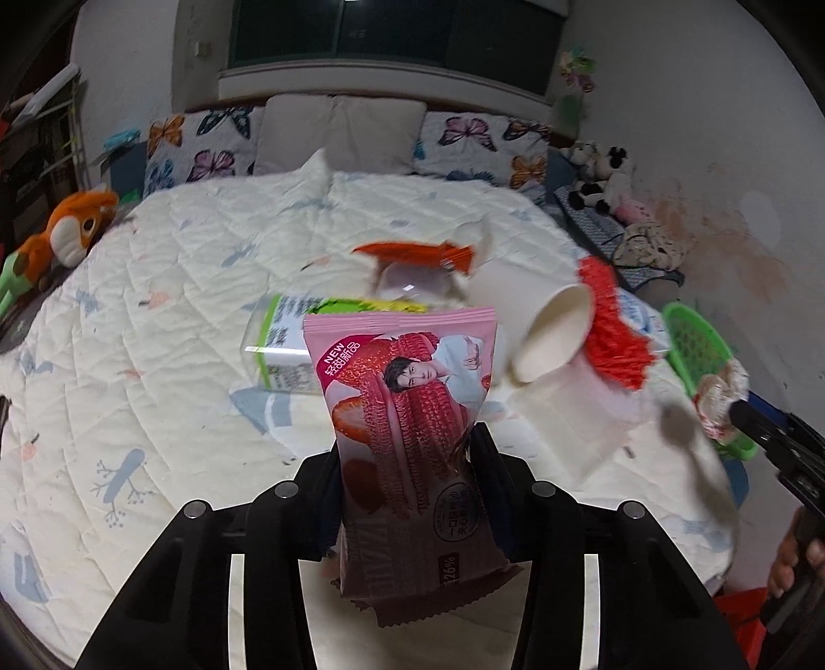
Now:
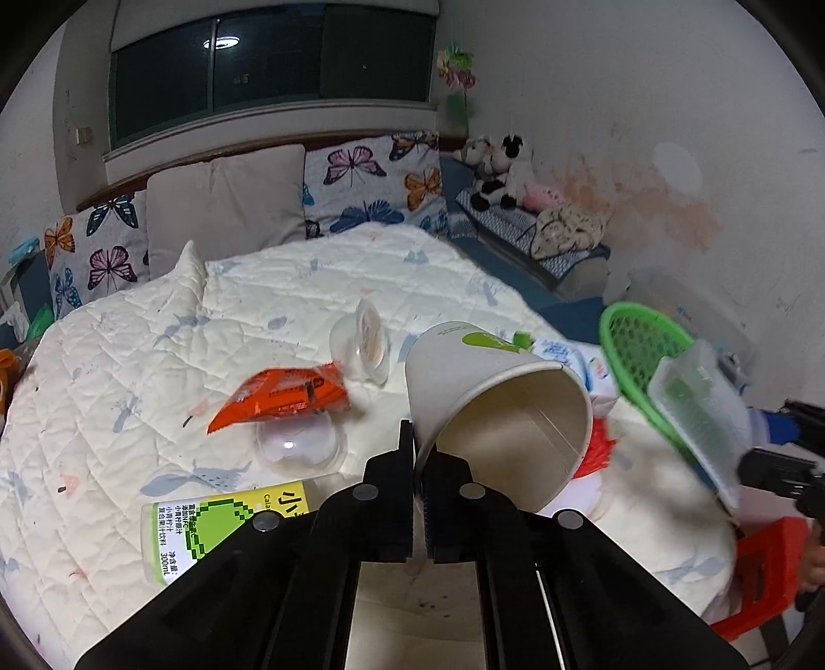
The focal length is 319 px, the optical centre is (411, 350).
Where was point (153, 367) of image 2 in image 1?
[279, 225]
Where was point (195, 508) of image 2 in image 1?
[321, 300]
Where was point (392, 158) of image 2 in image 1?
[505, 138]
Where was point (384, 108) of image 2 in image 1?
[502, 92]
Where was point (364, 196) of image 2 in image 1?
[472, 164]
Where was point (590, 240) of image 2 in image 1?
[668, 262]
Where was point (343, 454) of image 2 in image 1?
hidden
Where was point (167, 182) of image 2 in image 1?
[287, 106]
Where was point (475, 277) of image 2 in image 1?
[567, 243]
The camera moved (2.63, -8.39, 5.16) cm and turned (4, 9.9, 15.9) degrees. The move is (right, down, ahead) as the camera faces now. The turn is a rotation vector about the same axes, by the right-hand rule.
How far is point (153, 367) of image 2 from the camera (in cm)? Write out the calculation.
In image 1: (279, 225)
Lens distortion: too large to triangulate
Depth by eye: about 24.3 cm
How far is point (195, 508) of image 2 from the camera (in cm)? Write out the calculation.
In image 1: (321, 300)
Lens distortion: too large to triangulate
Depth by eye: about 12.8 cm
